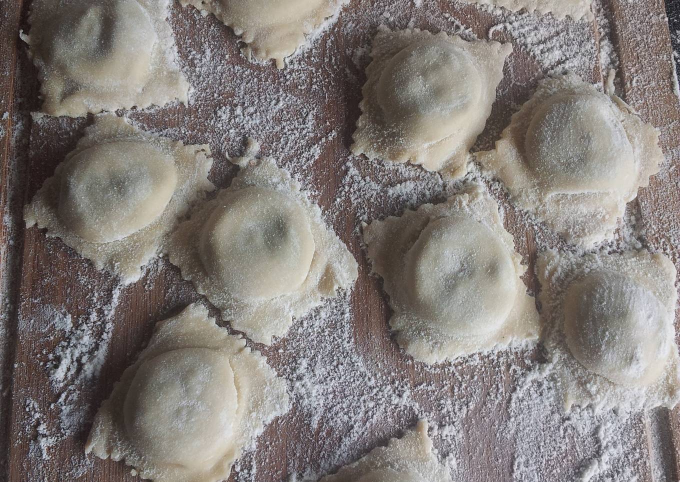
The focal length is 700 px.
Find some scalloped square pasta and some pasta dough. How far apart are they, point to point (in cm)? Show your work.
Scalloped square pasta: pixel (261, 251), depth ≈ 26.2 cm
Pasta dough: pixel (189, 403), depth ≈ 25.1 cm
Offset across the image ≈ 6.0 cm
Depth offset = 26.2 − 25.1 = 1.1 cm
Distance = √(offset across the image² + depth offset²) = √(6.0² + 1.1²) = 6.1 cm
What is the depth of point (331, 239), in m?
0.276
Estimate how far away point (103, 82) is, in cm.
27.3
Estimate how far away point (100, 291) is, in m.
0.268
